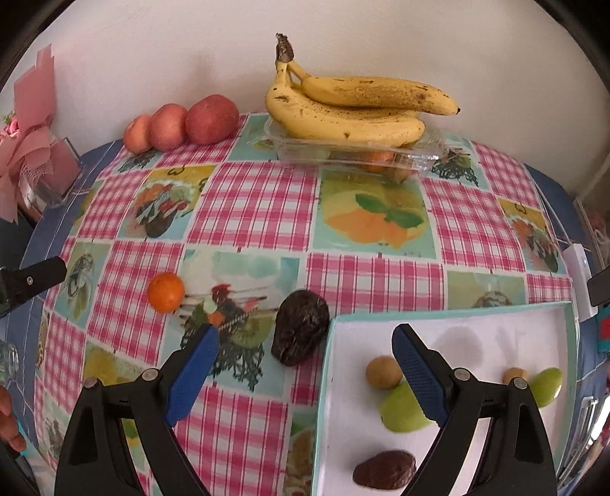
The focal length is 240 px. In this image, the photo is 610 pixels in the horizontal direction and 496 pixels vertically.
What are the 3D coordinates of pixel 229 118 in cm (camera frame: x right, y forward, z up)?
(-10.2, 26.4, 19.6)

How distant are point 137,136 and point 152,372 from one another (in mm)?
389

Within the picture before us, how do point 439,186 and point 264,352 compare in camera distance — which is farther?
point 439,186

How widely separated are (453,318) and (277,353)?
0.138 m

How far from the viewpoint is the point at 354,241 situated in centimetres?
20.0

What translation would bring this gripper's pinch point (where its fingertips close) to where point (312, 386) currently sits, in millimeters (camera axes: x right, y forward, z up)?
(6, 28, -56)

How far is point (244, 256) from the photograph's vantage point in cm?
20.2

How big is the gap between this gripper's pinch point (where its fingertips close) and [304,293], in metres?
0.037

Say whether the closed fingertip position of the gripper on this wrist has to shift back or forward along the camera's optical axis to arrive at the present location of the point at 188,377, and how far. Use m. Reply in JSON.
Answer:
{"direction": "back", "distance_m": 0.055}

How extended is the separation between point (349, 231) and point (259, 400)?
0.160 metres

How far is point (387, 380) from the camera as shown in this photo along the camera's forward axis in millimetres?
136

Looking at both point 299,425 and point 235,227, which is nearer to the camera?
point 299,425

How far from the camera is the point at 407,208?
21.6cm

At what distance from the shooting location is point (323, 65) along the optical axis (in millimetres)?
242

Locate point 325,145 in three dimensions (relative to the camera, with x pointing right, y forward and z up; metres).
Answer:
(0.019, 0.190, 0.104)

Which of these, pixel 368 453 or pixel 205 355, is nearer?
pixel 205 355

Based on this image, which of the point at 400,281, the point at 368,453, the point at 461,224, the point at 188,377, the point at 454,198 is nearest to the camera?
the point at 188,377

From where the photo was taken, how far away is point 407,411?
114 millimetres

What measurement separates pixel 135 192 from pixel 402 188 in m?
0.345

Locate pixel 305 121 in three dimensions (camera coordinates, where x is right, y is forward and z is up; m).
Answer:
(0.002, 0.186, 0.128)

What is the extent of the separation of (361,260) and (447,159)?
0.712ft

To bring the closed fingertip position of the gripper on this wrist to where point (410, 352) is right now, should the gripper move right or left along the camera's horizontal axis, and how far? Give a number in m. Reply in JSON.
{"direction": "right", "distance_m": 0.044}

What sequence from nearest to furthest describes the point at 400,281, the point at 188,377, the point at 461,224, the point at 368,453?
the point at 188,377
the point at 368,453
the point at 400,281
the point at 461,224

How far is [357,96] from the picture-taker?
0.191m

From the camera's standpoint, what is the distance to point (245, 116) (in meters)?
0.318

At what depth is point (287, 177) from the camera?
24.5cm

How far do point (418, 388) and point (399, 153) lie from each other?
0.189 metres
